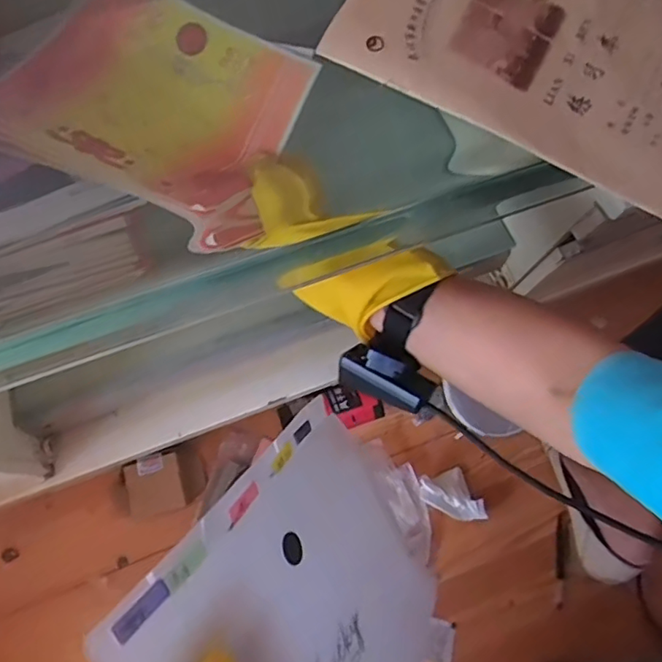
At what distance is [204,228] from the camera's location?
44.2 centimetres

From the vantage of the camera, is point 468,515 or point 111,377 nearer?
point 111,377

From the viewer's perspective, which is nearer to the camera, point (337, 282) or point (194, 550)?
point (194, 550)

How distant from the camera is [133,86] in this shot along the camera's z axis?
0.532m

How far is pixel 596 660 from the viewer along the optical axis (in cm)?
69.4

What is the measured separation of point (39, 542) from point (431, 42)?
0.718 m

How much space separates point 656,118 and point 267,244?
0.898 feet

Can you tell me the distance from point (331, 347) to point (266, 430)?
19.7cm

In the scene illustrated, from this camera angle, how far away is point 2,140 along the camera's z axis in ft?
1.606

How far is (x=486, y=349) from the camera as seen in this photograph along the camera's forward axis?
1.208 feet

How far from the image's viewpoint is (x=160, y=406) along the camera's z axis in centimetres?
65.7

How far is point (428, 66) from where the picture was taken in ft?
1.006

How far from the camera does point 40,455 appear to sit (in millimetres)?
601

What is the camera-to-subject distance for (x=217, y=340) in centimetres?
64.3

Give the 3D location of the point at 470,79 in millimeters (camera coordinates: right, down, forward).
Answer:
(78, -141, 306)

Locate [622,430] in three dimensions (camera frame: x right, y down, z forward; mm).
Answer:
(152, 51, 298)

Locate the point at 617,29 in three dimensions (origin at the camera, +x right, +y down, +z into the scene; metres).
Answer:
(0.173, -0.182, 0.328)

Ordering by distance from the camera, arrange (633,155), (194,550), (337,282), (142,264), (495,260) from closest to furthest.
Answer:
(633,155) < (194,550) < (337,282) < (142,264) < (495,260)

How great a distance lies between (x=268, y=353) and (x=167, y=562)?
32.2cm

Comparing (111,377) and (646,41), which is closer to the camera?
(646,41)

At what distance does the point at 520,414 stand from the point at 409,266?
12.3 cm

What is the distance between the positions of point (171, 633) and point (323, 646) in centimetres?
14.5

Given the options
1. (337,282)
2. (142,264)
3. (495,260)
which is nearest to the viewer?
(337,282)
